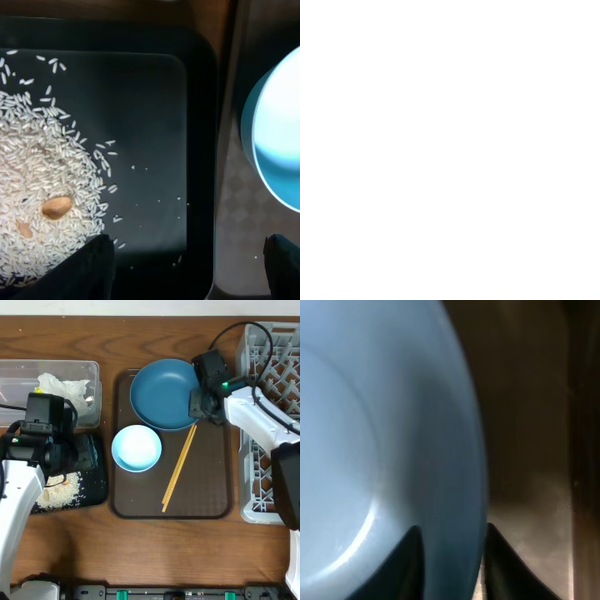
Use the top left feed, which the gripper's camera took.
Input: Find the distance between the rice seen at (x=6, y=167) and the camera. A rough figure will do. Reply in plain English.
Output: 19 cm, roughly.
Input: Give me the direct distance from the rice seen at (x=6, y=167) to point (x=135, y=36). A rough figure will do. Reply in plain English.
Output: ~12 cm
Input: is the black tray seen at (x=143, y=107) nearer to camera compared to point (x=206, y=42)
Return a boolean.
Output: false
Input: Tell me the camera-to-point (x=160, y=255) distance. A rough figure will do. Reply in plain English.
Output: Roughly 22 cm from the viewpoint.
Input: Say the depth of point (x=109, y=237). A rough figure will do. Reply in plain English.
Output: Estimated at 21 cm.
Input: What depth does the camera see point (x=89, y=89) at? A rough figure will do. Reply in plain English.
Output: Depth: 20 cm.
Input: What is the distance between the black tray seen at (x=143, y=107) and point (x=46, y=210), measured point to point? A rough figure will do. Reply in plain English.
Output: ~10 cm
